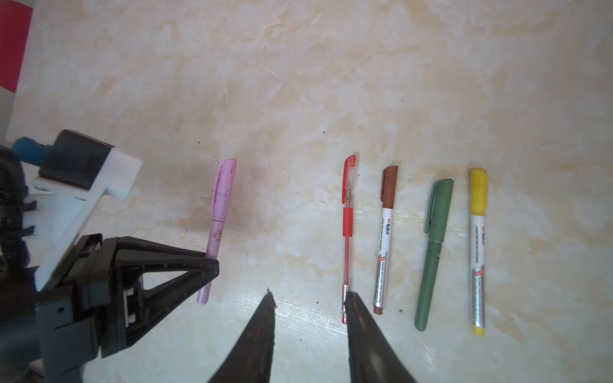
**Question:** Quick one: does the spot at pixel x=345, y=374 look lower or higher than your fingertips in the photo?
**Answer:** Lower.

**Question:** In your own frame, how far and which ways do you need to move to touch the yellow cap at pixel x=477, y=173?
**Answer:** Right 16.0 cm / up 0.4 cm / forward 12.0 cm.

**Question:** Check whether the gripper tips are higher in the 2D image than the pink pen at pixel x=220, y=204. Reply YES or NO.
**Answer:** NO.

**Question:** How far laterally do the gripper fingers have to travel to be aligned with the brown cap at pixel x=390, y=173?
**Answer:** Right 8.6 cm.

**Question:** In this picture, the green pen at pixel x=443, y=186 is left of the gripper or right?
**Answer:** Right.

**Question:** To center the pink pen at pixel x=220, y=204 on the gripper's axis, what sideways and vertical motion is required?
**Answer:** Left 8.5 cm / down 2.5 cm.

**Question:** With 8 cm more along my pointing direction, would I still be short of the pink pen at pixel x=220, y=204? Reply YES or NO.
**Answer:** YES.

